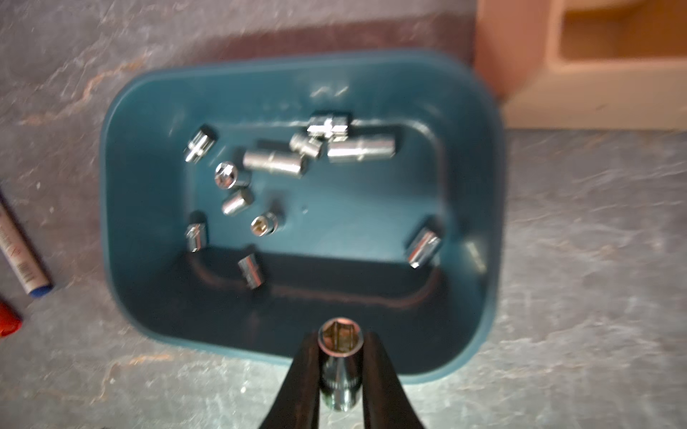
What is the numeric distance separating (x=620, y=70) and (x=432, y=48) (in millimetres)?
118

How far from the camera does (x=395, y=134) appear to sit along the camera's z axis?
0.182m

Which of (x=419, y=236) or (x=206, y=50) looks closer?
(x=419, y=236)

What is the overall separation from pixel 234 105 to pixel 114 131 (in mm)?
78

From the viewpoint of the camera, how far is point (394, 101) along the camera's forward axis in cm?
16.3

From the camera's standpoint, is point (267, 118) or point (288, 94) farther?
point (267, 118)

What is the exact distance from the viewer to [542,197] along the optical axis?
0.560 feet

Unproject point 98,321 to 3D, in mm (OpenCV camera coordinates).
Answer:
(-255, 110, 256)

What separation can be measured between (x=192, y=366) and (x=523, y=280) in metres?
0.301

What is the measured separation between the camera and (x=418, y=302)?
0.597 ft

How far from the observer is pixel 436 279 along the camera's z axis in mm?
180

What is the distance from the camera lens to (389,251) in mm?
190

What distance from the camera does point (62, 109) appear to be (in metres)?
0.249

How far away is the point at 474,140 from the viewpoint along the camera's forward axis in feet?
0.439

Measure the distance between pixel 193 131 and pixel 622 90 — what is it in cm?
26.6

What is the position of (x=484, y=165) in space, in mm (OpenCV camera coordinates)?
(76, -22, 126)

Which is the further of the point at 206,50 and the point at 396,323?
the point at 206,50

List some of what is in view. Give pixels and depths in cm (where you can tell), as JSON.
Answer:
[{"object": "tabletop", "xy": [576, 222], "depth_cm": 16.8}, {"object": "blue-capped marker", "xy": [23, 260]}, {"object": "storage box", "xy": [479, 185]}]
